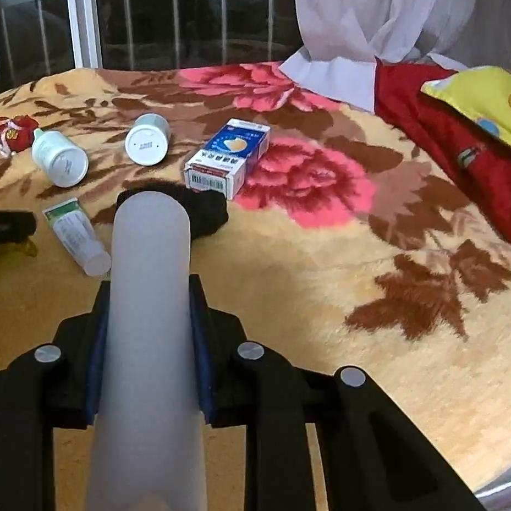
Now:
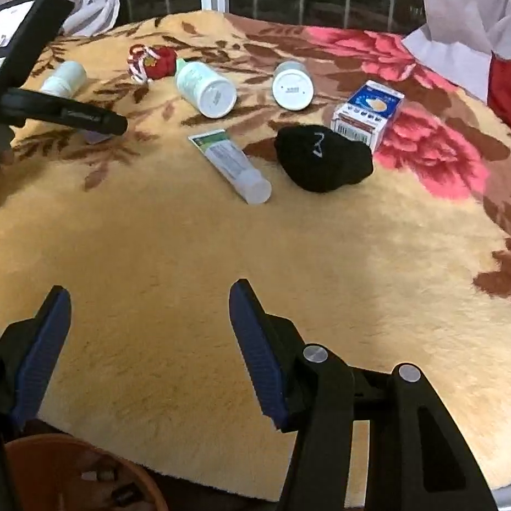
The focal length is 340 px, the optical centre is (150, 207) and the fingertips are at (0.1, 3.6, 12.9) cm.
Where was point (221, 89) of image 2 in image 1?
[71, 158]
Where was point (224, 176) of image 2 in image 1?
[68, 251]
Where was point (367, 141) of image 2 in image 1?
[221, 187]
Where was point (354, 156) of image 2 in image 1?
[200, 209]
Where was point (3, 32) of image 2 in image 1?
out of view
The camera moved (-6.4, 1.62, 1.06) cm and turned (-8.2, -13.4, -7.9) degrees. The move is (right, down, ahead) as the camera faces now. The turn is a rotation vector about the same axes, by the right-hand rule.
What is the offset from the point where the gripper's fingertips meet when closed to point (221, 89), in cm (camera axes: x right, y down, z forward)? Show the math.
Same point in image 1: (71, 158)
Lens distortion: too large to triangulate
Depth by eye ~ 32.7 cm
Right of the camera ~ 7.3 cm
Down from the camera ~ -12.0 cm
From the fingertips = (right, down, depth) - fingertips = (7.3, -12.0, 32.7) - (0.1, 3.6, 12.9) = (7.2, -15.6, 19.8) cm
Would the fingertips close on that exact spot? no
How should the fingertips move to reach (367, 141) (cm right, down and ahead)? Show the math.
Same point in image 1: (221, 187)
Lens distortion: too large to triangulate
Depth by eye ~ 26.9 cm
Right of the camera ~ 20.4 cm
Down from the camera ~ -6.3 cm
From the fingertips = (right, down, depth) - fingertips = (20.4, -6.3, 26.9) - (0.1, 3.6, 12.9) = (20.3, -9.9, 14.0) cm
Would the fingertips close on that exact spot? no
